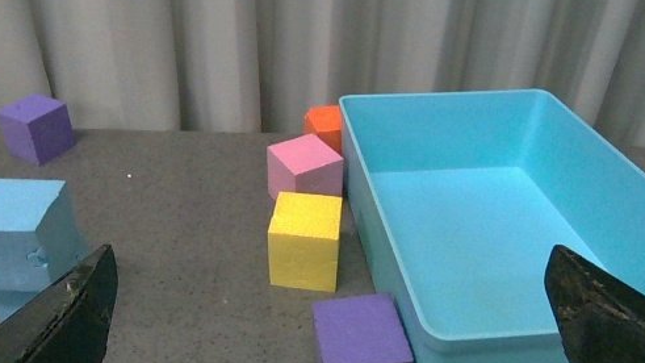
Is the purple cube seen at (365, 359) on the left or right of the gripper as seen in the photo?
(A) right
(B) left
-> (A)
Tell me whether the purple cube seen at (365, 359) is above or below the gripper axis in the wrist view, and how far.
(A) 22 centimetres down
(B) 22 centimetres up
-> (A)
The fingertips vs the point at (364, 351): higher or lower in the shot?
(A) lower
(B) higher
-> (B)
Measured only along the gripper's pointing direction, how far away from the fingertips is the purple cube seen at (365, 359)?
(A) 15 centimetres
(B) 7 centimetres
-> (A)
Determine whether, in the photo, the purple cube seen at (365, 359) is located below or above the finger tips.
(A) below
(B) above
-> (A)
